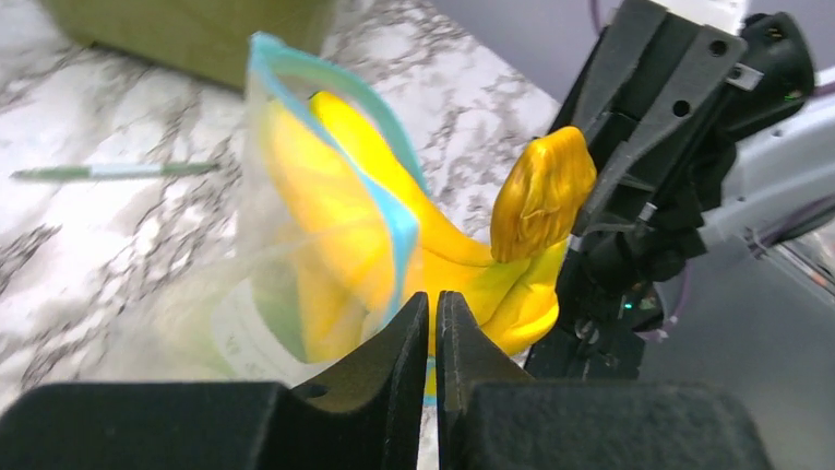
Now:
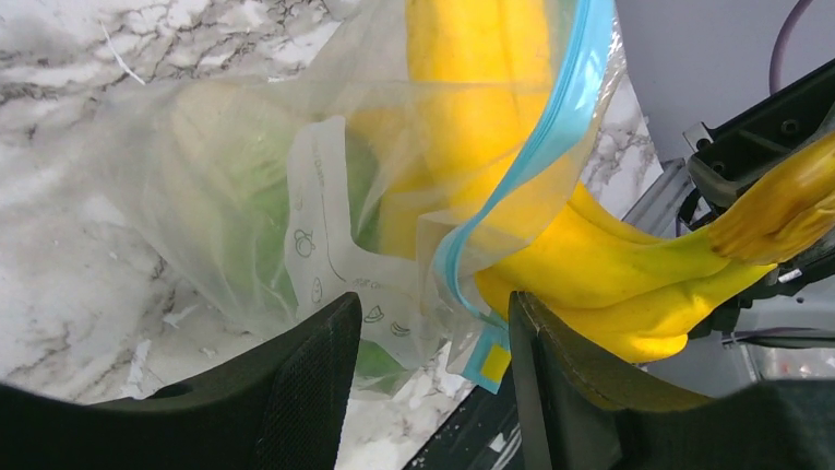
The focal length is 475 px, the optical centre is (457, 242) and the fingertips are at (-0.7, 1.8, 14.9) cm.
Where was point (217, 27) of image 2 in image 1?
[173, 238]
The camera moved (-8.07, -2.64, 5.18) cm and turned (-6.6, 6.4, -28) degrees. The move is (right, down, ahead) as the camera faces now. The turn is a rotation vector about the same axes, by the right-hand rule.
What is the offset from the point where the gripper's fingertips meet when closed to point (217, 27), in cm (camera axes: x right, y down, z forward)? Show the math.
In image 1: (173, 238)
Lens distortion: small
Corrected for the turn = (173, 238) rotated by (6.6, -6.4, 28) degrees = (143, 22)
Disparity in x = 143 - 217 = -74 px
Pixels from centre = 143 - 457 = -314 px
Depth = (focal length × move right - pixels from centre × move ahead) / disparity = (475 × (-8.07) - (-314) × 5.18) / (-74) = (-3833.25 - (-1626.52)) / (-74) = -2206.73 / (-74) = 29.8 cm
Right of the camera ≈ -15.3 cm
Down from the camera ≈ -13.6 cm
From the fingertips = (right, down, depth) - fingertips = (-15.3, -13.6, 29.8) - (-0.7, 1.8, 14.9) = (-14.6, -15.4, 14.9) cm
Is that point where the fingertips would close? no
